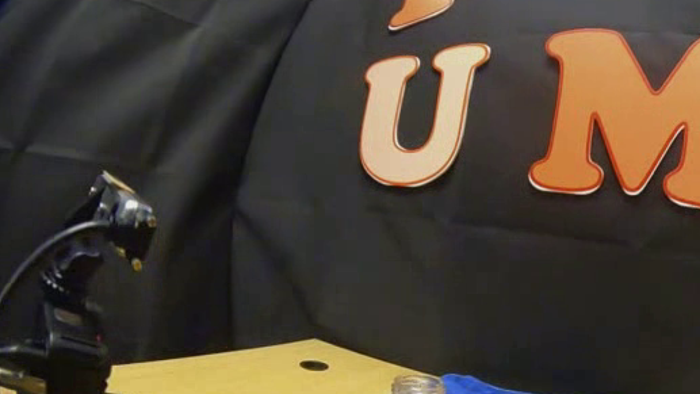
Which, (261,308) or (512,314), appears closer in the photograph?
(512,314)

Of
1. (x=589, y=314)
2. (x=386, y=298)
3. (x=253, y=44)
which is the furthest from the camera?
(x=253, y=44)

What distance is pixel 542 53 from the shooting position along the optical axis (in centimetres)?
62.6

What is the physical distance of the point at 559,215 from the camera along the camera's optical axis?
0.56 metres

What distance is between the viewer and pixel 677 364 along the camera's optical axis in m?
0.40

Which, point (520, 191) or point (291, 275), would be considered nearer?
point (520, 191)

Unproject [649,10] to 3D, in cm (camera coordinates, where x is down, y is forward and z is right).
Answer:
(-36.3, 50.9, 41.3)

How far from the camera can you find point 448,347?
2.173 ft

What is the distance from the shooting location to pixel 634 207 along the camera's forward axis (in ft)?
1.57

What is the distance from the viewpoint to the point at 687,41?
0.46 m

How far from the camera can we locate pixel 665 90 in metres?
0.47

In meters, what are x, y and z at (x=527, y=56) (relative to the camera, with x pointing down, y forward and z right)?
(-0.273, 0.644, 0.265)

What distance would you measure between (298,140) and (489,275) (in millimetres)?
602

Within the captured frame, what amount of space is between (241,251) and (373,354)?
51.2cm

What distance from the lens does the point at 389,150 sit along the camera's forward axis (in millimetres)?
813

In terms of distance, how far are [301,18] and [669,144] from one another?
1.10 metres

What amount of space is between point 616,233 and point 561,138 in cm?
18.1

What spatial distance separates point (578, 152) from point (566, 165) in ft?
0.10

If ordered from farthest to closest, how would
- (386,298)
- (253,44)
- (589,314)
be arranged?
(253,44)
(386,298)
(589,314)

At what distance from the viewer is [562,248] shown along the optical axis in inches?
21.58

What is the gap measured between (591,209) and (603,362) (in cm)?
25.1

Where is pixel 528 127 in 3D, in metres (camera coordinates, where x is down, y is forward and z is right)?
(-0.126, 0.618, 0.264)

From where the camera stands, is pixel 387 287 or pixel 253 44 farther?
pixel 253 44
